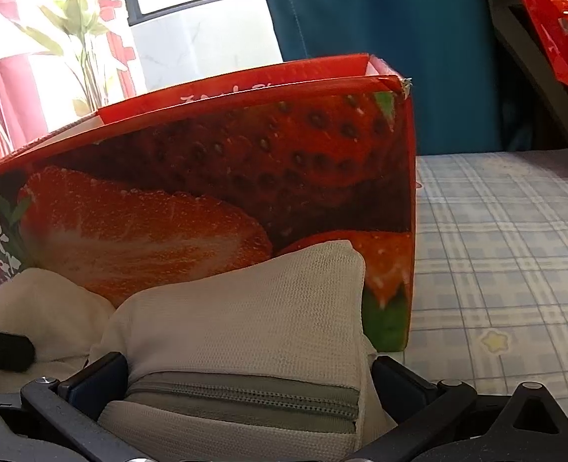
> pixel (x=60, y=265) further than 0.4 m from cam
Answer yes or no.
No
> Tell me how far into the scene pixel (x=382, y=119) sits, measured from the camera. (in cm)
Pixel (x=382, y=119) sits about 12.1 cm away.
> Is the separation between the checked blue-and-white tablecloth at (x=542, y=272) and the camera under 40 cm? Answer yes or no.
Yes
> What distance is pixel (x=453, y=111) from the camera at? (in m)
0.428 m or so.
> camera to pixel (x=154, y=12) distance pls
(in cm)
It's roughly 176.0 cm from the lens.
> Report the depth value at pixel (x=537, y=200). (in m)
Depth: 0.288 m.
